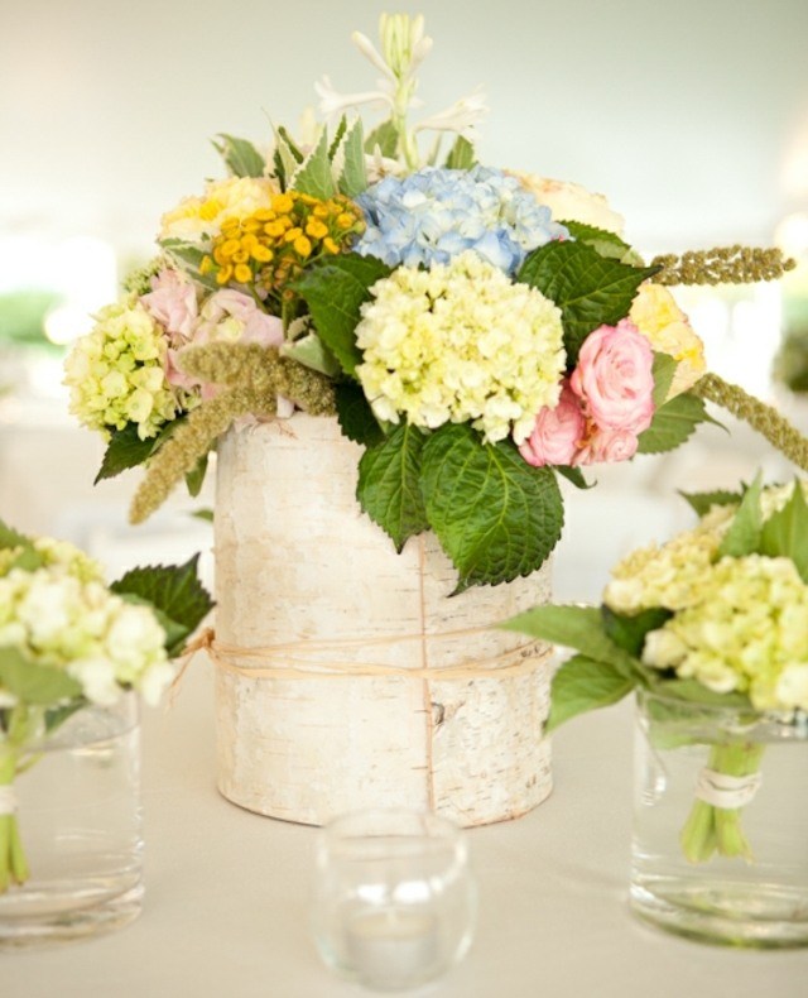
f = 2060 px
Prompt: Checking: how far is the clear glass votive from my camera right now?
Response: 86.2 centimeters.

Prompt: How far into the scene is the birch bark vase at (362,622), counting from the camera?
Response: 105.0 centimeters.

Prompt: Distance of the large green leaf at (489,507) from the lens?
Response: 100.9 centimeters.

Prompt: From this vantage point, how far off is the blue hydrangea at (453,219)?
Response: 100.4 centimeters.

Prompt: Give the depth of the yellow flower cluster at (460,348) relative to the camera.
Response: 97.8 centimeters.

Prompt: How far is the large green leaf at (489,507) away from the blue hydrangea at (453,219)?
Response: 14.2 centimeters.

Prompt: Quick one: depth of point (292,408)?
Response: 103.9 centimeters.

